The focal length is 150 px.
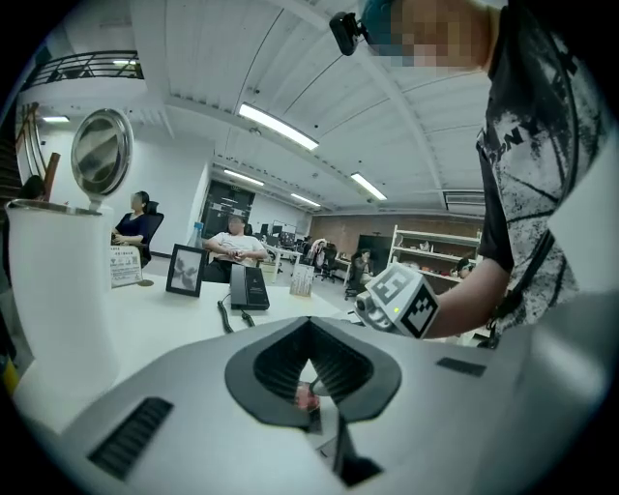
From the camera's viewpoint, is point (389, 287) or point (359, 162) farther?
point (359, 162)

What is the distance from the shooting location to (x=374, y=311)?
0.567ft

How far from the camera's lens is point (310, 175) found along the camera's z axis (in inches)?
147.05

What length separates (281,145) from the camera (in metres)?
2.38

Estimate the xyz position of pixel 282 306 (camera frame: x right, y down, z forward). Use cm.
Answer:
(-9.4, 22.5, 50.7)

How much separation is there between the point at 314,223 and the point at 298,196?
4.915 feet

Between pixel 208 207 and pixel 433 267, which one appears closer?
pixel 433 267

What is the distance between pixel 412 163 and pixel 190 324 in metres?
3.36

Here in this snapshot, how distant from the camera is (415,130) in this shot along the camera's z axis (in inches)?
50.38

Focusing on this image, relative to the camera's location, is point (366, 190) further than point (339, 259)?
No

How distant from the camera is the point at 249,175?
387.8 cm

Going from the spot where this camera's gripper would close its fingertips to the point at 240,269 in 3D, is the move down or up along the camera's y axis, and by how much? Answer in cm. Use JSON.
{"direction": "down", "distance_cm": 3.4}

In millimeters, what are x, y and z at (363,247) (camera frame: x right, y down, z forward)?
(1677, 33, 4319)

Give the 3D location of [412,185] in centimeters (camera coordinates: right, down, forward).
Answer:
(240.7, -141.4, 281.7)

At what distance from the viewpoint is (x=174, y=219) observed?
2506mm

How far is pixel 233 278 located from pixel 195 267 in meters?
0.13

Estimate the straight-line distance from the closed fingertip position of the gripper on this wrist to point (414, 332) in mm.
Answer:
120

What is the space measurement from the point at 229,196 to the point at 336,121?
3.91m

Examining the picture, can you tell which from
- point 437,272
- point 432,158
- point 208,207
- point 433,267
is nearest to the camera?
point 432,158

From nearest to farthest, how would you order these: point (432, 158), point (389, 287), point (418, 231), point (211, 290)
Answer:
point (389, 287) → point (211, 290) → point (432, 158) → point (418, 231)

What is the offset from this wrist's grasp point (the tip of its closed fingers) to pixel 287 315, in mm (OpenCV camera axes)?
(-77, 177, 340)

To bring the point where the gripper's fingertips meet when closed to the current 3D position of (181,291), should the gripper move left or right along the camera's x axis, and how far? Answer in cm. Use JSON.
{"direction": "left", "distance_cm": 40.9}

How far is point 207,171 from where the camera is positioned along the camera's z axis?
3174mm

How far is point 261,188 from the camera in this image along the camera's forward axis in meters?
4.38

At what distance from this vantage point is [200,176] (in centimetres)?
269.8

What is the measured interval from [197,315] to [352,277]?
3.28m

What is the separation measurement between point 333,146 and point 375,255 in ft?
9.90
